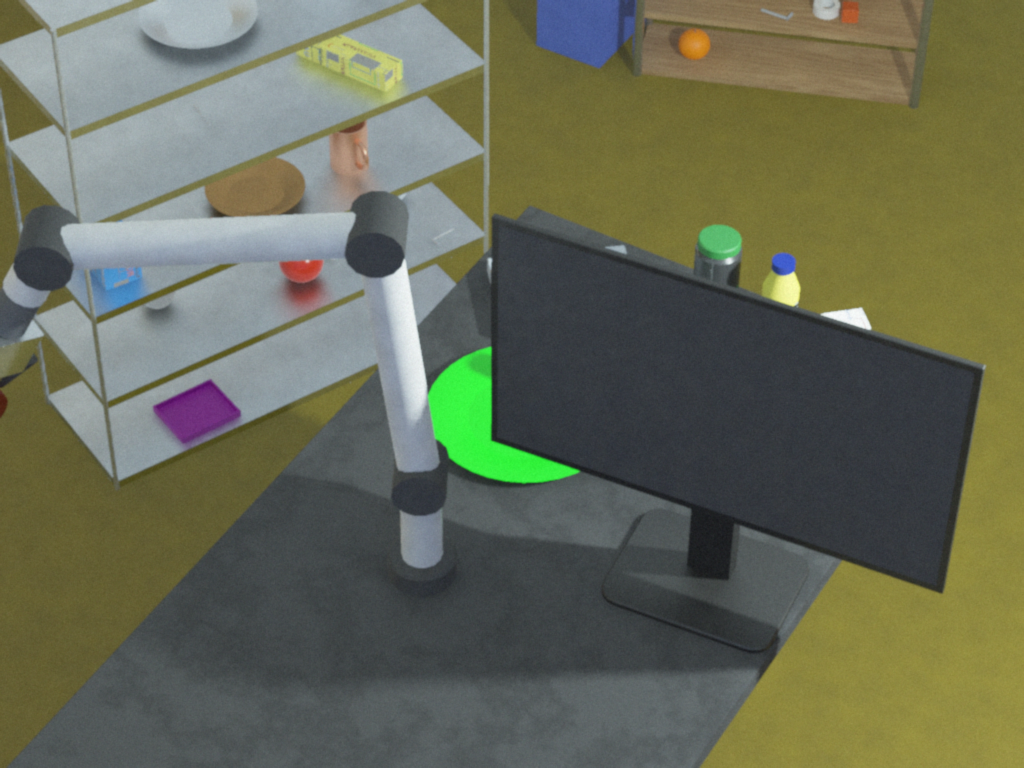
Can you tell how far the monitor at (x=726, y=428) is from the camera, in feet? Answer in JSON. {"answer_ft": 9.7}
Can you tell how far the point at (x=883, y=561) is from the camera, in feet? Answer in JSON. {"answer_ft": 9.8}
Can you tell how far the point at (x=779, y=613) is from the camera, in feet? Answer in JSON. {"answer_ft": 10.2}
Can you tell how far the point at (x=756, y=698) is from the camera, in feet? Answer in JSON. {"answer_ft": 13.5}
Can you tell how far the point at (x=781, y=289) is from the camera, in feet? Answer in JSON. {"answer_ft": 11.1}
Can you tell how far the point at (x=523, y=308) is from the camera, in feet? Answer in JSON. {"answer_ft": 9.8}
